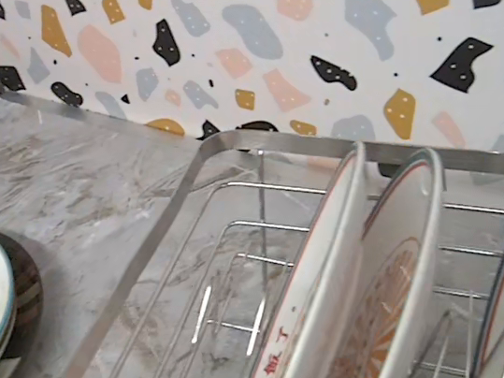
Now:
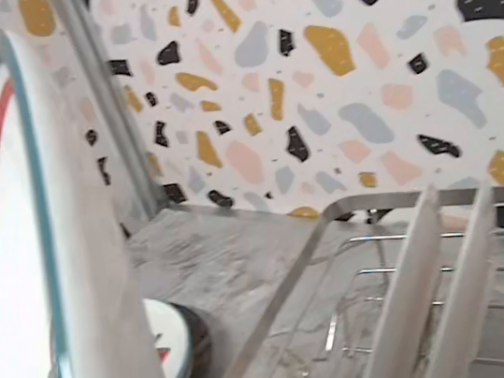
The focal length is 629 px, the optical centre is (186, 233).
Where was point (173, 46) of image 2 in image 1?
out of view
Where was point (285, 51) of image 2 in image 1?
out of view
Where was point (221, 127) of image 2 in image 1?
[73, 5]
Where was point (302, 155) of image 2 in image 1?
[171, 58]
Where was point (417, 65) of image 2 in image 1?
out of view
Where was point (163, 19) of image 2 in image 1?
out of view
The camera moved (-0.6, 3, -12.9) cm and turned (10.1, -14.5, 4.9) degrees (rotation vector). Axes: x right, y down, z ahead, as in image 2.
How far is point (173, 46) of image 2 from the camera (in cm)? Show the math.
In image 1: out of view, so can't triangulate
Depth by eye ≈ 78.8 cm
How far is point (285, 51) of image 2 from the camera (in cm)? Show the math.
In image 1: out of view, so can't triangulate
Depth by eye ≈ 68.2 cm
